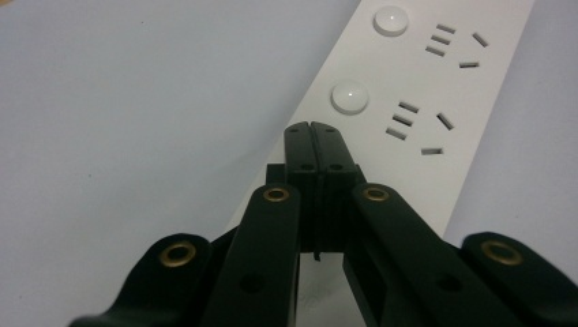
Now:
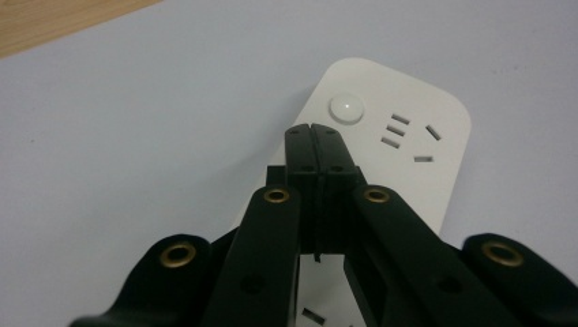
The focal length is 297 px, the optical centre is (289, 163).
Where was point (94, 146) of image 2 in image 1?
[192, 24]
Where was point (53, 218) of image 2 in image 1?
[168, 79]
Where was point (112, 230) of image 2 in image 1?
[217, 85]
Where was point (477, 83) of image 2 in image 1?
out of view
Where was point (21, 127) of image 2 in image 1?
[128, 14]
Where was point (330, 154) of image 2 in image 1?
on the gripper
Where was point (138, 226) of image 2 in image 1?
[238, 82]
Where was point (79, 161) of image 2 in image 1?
[181, 36]
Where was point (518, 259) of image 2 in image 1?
on the gripper
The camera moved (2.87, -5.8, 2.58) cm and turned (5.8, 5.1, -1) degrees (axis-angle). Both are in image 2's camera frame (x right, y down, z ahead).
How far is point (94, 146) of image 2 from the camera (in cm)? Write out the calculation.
In image 1: (192, 24)
Lens distortion: small
Without the rotation = (192, 24) rotated by (-5.8, -5.1, 1) degrees = (169, 53)
Parallax in y = 53 - 146 = -93 px
Pixels from centre = 53 - 163 = -110 px
Depth = (focal length · move down - pixels from centre · move ahead) / parallax = (297 · (-5.8) - (-110) · 2.58) / (-93) = (-1722.6 - (-283.8)) / (-93) = -1438.8 / (-93) = 15.5 cm
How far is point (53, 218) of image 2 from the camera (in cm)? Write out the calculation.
In image 1: (168, 79)
Lens distortion: small
Without the rotation = (168, 79) rotated by (-5.8, -5.1, 1) degrees = (141, 106)
Parallax in y = 106 - 218 = -112 px
Pixels from centre = 106 - 163 = -57 px
Depth = (focal length · move down - pixels from centre · move ahead) / parallax = (297 · (-5.8) - (-57) · 2.58) / (-112) = (-1722.6 - (-147.06)) / (-112) = -1575.54 / (-112) = 14.1 cm
